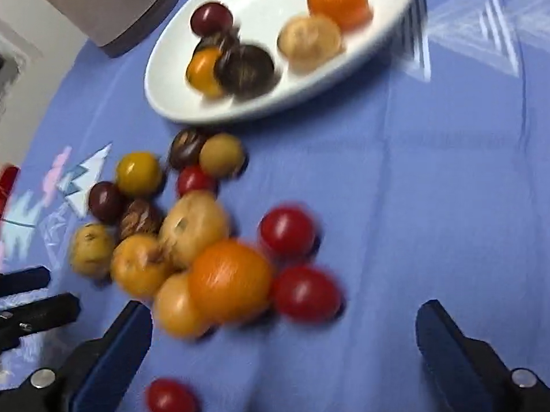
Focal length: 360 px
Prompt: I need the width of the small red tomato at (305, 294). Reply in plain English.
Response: The estimated width of the small red tomato at (305, 294) is 3.4 cm.

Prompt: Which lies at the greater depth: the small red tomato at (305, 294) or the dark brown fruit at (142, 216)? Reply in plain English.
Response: Looking at the small red tomato at (305, 294) and the dark brown fruit at (142, 216), the one further back is the dark brown fruit.

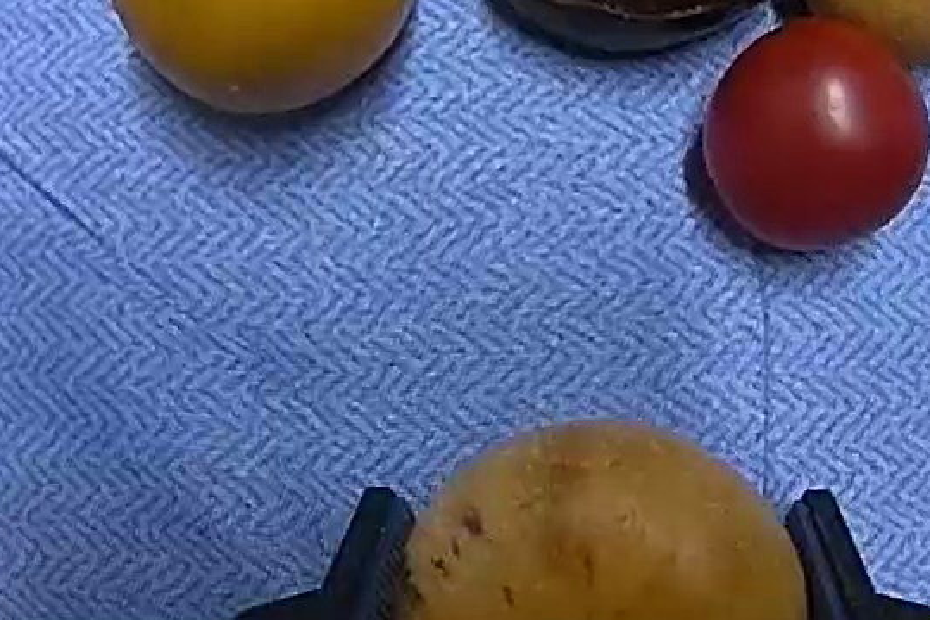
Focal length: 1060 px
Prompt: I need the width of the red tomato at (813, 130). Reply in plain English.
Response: The estimated width of the red tomato at (813, 130) is 2.7 cm.

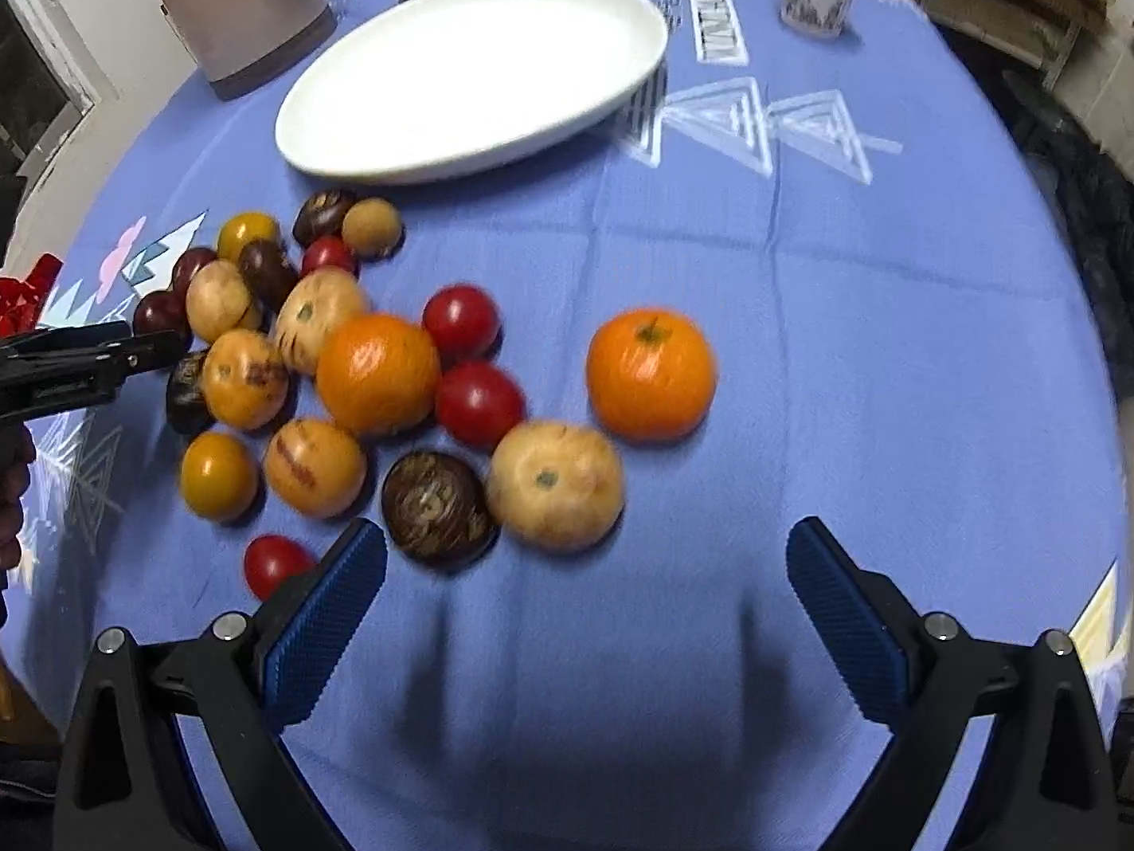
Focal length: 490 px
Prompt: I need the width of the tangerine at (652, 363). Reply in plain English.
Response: The estimated width of the tangerine at (652, 363) is 4.3 cm.

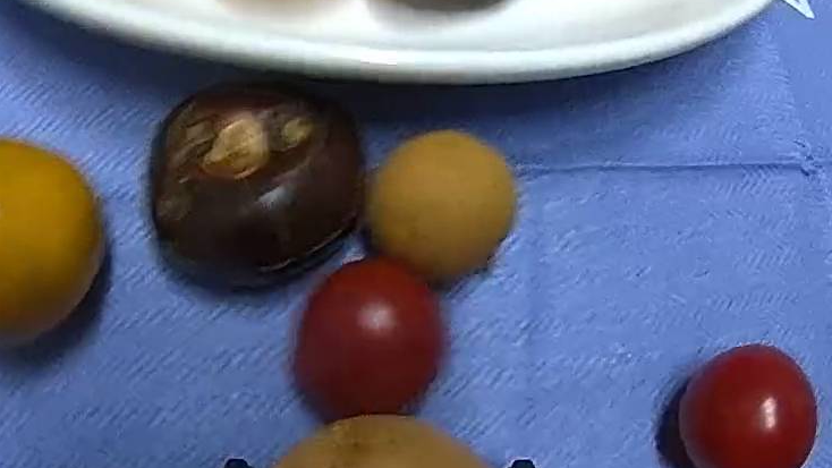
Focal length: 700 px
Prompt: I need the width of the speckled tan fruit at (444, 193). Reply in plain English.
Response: The estimated width of the speckled tan fruit at (444, 193) is 2.5 cm.

